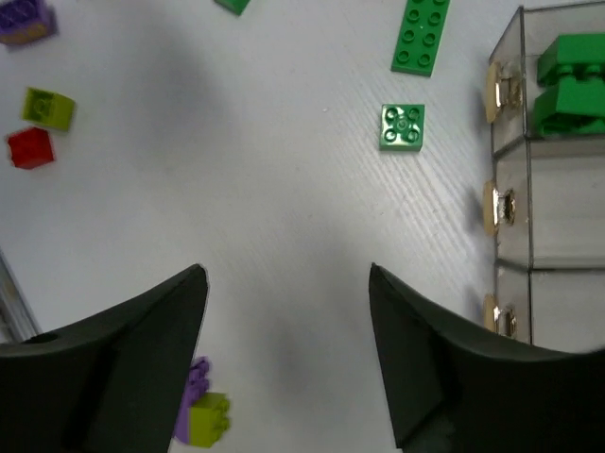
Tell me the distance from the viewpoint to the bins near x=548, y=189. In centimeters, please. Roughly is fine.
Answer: 27 cm
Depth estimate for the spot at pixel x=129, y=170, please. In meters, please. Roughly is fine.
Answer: 0.35 m
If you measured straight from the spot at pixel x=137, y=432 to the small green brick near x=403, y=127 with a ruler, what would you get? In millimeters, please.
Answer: 254 mm
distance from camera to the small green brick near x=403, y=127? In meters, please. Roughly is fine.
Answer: 0.28 m
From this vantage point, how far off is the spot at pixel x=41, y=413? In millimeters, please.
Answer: 58 mm
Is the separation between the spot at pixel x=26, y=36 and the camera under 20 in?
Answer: yes
